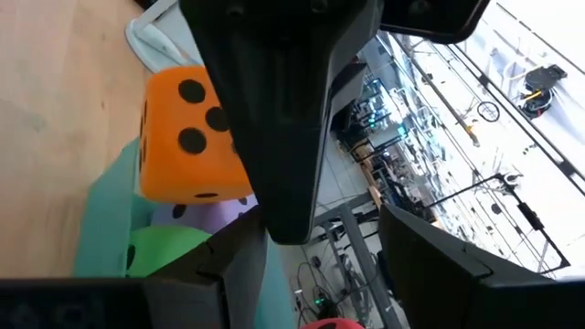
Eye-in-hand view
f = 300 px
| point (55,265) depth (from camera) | 197 mm. |
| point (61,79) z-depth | 271 mm. |
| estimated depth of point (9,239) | 182 mm. |
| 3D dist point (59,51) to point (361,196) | 2482 mm. |
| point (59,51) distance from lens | 284 mm. |
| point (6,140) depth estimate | 208 mm. |
